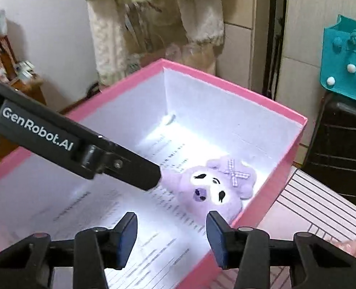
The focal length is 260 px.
In this picture, how far from the camera is the striped cloth at [312, 207] (centimetres)? Number only.
Answer:
29.9
I'd like to know the distance between point [36, 221] and the striped cloth at [312, 207]. Give it in centimetres. Number only.
Answer:
34.2
How far apart, point to point, are point [5, 81] and point [256, 110] (centimetres)? Number only.
Answer:
99.0
What's the length of the vector from point [114, 244] to point [304, 217] (centimetres)? Number only.
Answer:
26.7
Point [79, 88] is how far from the camera (centimetres)? Number only.
Answer:
149.2
ok so point [114, 244] and point [36, 221], which one is further away from the camera in this shot
Answer:
point [36, 221]
how far apart point [79, 88] and point [168, 257]
Give it in centimetres. Number only.
Answer:
142.6
Which sits further from the lens, point [256, 110] or point [5, 81]?
Answer:
point [5, 81]
